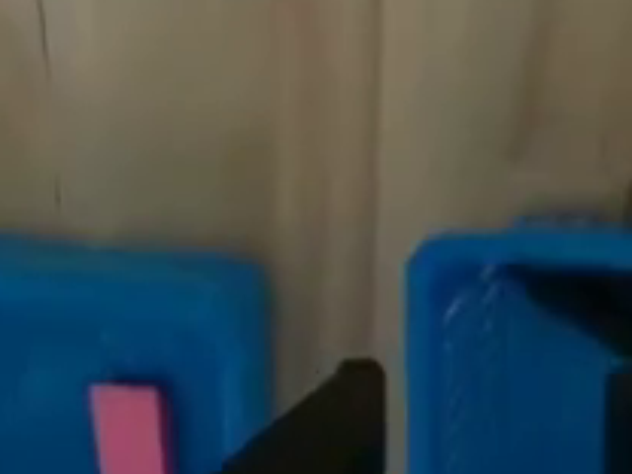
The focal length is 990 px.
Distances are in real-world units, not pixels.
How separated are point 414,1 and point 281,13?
0.105ft

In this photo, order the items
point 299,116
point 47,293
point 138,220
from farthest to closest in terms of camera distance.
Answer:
point 138,220
point 299,116
point 47,293

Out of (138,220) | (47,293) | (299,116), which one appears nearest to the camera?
(47,293)

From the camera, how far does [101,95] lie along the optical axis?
0.25 metres

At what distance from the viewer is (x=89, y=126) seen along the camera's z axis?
258 millimetres

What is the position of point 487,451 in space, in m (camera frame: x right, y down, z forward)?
(0.044, 0.055, 0.247)

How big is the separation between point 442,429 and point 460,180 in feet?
0.21

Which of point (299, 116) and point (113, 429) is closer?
point (299, 116)

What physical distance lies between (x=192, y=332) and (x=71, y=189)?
0.160 ft

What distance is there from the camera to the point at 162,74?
24.7 cm

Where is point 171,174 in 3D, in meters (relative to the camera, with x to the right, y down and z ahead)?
(-0.036, -0.016, 0.256)

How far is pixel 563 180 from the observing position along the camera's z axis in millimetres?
227

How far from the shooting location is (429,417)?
0.19 m

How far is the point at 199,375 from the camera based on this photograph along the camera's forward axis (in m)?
0.27

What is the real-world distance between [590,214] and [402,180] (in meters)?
0.05

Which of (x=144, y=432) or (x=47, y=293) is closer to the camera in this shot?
(x=47, y=293)

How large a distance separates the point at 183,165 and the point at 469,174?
0.238 ft

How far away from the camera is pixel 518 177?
0.23 meters

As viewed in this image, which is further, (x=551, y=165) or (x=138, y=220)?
(x=138, y=220)

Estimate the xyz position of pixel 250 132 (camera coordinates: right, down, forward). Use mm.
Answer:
(-15, -26, 246)

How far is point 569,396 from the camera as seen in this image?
0.24 metres

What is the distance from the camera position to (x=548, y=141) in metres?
0.23

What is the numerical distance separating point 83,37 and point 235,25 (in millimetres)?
40
